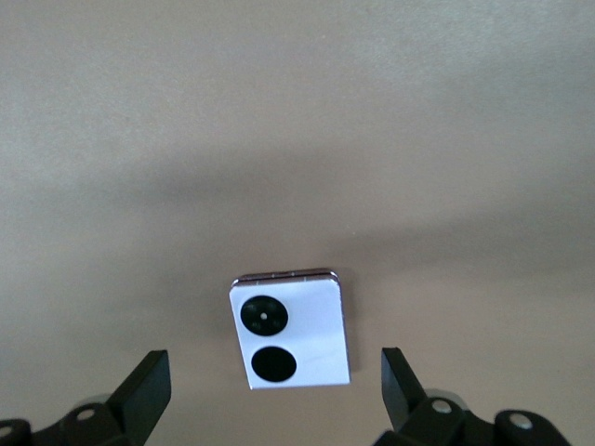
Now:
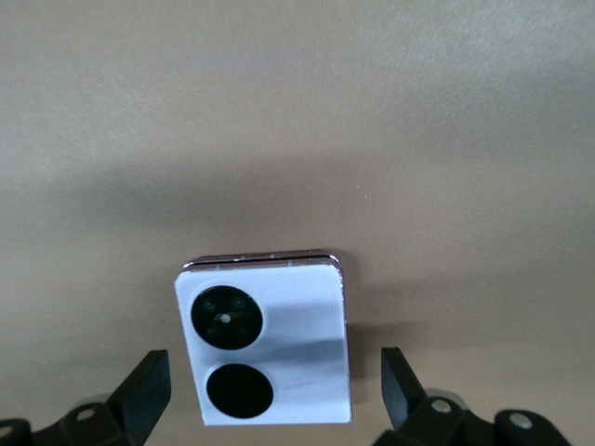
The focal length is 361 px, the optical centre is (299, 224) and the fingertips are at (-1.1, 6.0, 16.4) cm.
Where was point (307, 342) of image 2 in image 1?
[318, 331]
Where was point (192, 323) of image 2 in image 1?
[241, 319]
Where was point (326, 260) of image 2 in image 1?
[329, 276]
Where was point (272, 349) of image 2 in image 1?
[295, 336]
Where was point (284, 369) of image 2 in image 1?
[303, 348]
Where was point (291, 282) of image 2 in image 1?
[306, 292]
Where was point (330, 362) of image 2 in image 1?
[334, 344]
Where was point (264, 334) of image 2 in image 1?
[289, 325]
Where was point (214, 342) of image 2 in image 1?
[256, 332]
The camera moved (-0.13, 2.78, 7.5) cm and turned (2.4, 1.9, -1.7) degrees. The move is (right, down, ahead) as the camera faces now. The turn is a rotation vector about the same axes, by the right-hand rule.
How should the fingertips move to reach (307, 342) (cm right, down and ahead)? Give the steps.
Same point in image 1: (318, 331)
Lens distortion: small
Corrected for the turn = (318, 331) rotated by (-2.4, -1.9, 1.7) degrees = (303, 348)
Disparity in y = 348 - 342 = 6 px, too small to triangulate
Depth ~ 15.5 cm
Right of the camera = (x - centre x) * depth / focal length = (307 - 299) * 15.5 / 361 = 0.3 cm
Down from the camera = (y - centre y) * depth / focal length = (342 - 224) * 15.5 / 361 = 5.1 cm
Offset = (right, down, depth) - fingertips = (0.3, 5.1, 15.5) - (-1.1, 6.0, 16.4) = (1.4, -0.9, -0.9) cm
Between the fingers? yes
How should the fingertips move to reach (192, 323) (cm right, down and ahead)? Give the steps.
Same point in image 1: (241, 319)
Lens distortion: small
Corrected for the turn = (241, 319) rotated by (-2.4, -1.9, 1.7) degrees = (225, 334)
Disparity in x = 225 - 192 = 33 px
Pixels from centre = 225 - 299 = -74 px
Depth = (focal length * move right - pixels from centre * move ahead) / disparity = (361 * (-0.13) - (-74) * 7.5) / 33 = (-46.93 - (-555)) / 33 = 508.07 / 33 = 15.4 cm
Right of the camera = (x - centre x) * depth / focal length = (192 - 299) * 15.4 / 361 = -4.6 cm
Down from the camera = (y - centre y) * depth / focal length = (323 - 224) * 15.4 / 361 = 4.2 cm
Offset = (right, down, depth) - fingertips = (-4.6, 4.2, 15.4) - (-1.1, 6.0, 16.4) = (-3.5, -1.8, -1.0) cm
Between the fingers? no
